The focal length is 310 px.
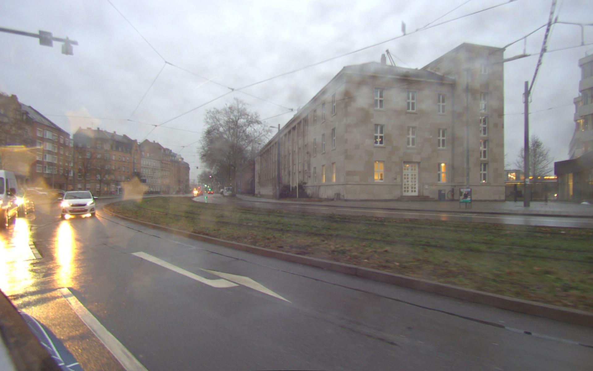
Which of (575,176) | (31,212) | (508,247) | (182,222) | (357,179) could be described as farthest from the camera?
(575,176)

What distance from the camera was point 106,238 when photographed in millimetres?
9356

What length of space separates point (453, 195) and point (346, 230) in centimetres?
2647

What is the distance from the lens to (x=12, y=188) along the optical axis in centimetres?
1466

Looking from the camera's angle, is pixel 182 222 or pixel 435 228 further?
pixel 182 222

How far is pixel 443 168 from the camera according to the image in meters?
32.1

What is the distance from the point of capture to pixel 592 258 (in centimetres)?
601

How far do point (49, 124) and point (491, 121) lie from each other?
95185 millimetres

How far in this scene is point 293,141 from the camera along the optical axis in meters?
50.7

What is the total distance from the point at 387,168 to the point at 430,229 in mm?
20779

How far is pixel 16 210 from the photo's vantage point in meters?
15.9

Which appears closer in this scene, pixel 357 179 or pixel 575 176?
pixel 357 179

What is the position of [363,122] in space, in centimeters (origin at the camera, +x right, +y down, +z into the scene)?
(687, -578, 2977)

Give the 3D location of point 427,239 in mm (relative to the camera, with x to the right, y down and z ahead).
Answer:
(3627, 1417, 8232)

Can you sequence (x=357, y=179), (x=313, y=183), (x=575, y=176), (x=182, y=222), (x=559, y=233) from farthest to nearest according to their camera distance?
(x=575, y=176) > (x=313, y=183) > (x=357, y=179) > (x=182, y=222) > (x=559, y=233)

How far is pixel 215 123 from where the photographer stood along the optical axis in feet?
174

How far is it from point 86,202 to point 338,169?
2125 centimetres

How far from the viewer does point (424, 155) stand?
3126 centimetres

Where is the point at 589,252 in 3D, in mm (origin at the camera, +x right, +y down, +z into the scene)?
(6398, 1418, 6627)

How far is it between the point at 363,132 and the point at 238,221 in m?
19.9

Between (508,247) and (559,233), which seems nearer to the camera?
(508,247)

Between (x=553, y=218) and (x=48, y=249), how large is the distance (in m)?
19.7

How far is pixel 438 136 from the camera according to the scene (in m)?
31.8
